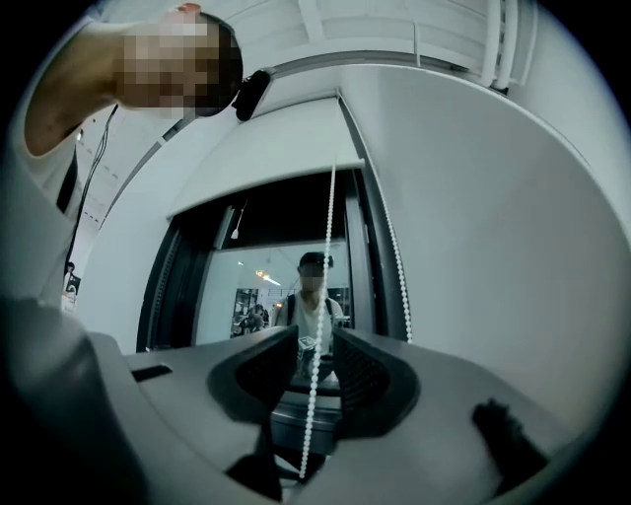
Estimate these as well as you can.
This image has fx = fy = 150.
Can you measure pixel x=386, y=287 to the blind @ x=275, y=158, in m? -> Looks like 0.460 meters.
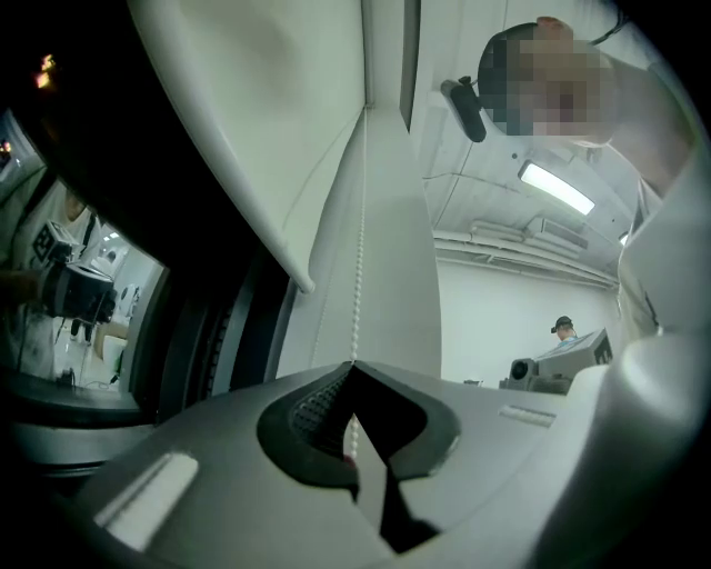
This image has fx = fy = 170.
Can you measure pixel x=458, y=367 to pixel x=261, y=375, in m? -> Looks like 2.116 meters.
